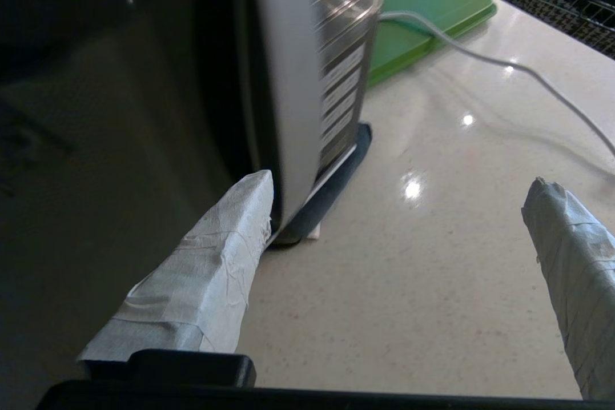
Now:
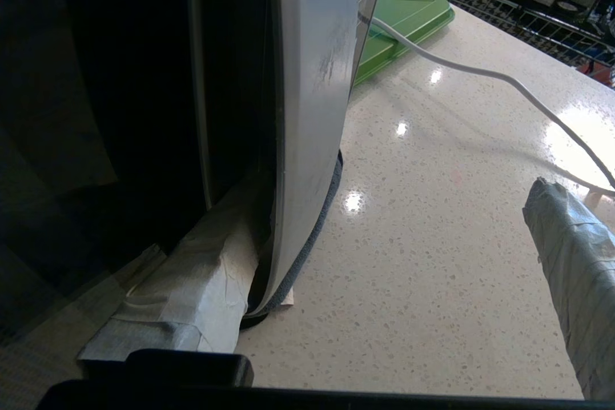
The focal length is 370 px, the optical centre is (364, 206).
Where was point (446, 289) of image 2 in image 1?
[443, 241]
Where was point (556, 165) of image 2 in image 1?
[572, 151]
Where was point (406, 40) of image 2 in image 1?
[442, 35]
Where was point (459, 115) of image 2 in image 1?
[485, 102]
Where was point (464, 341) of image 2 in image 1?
[450, 280]
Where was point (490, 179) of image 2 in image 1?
[502, 158]
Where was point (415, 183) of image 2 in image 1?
[432, 156]
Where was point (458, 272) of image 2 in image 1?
[456, 229]
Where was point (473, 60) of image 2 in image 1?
[509, 53]
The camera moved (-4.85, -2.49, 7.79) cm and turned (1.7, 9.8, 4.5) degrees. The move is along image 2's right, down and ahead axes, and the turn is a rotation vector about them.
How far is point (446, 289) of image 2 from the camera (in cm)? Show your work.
In image 1: (443, 241)
Lens distortion: small
Without the rotation = (443, 241) rotated by (-1.7, -9.8, -4.5) degrees = (382, 247)
Shift in x = 382 - 446 = -64 px
Pixels from centre = 382 - 364 = 18 px
Depth = (focal length * move right - pixels from centre * move ahead) / shift = (370 * (-4.85) - 18 * 7.79) / (-64) = (-1794.5 - 140.22) / (-64) = -1934.72 / (-64) = 30.2 cm
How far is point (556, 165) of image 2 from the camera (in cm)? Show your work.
In image 1: (572, 151)
Lens distortion: small
Without the rotation = (572, 151) rotated by (-1.7, -9.8, -4.5) degrees = (491, 153)
Shift in x = 491 - 556 = -65 px
Pixels from centre = 491 - 364 = 127 px
Depth = (focal length * move right - pixels from centre * move ahead) / shift = (370 * (-4.85) - 127 * 7.79) / (-65) = (-1794.5 - 989.33) / (-65) = -2783.83 / (-65) = 42.8 cm
